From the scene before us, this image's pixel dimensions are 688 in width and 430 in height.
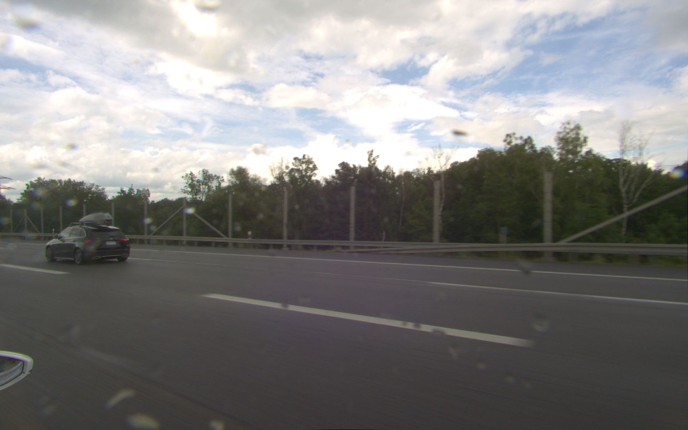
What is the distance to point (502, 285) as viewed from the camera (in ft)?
28.2

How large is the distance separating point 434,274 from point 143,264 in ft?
34.1

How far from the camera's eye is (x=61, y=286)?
8.63 m

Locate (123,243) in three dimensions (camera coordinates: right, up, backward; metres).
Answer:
(-8.68, -0.85, -13.83)

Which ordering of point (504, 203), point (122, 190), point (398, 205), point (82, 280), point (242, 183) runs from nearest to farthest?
point (82, 280) → point (504, 203) → point (242, 183) → point (398, 205) → point (122, 190)

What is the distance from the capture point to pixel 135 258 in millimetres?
14636

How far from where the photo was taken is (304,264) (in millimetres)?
13342

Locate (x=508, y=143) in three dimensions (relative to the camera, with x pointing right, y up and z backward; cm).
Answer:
(2416, 1107, -5172)

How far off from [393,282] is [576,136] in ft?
158

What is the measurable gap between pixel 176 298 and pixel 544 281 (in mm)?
8891

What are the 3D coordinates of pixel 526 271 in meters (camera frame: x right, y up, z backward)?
(5.90, -1.54, -11.39)

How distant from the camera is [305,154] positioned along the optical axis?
6606 cm

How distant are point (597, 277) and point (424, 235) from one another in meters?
37.2

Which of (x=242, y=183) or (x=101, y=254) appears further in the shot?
(x=242, y=183)

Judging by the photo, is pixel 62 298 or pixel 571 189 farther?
pixel 571 189

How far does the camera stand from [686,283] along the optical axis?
894 cm

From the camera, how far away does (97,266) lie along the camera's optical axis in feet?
41.7

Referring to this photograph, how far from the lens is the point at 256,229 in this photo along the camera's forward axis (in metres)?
56.7

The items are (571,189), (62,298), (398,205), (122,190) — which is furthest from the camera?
(122,190)

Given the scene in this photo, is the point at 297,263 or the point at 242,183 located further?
the point at 242,183

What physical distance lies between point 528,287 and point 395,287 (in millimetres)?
3110

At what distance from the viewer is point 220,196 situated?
5526cm

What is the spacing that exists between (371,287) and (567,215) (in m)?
46.6
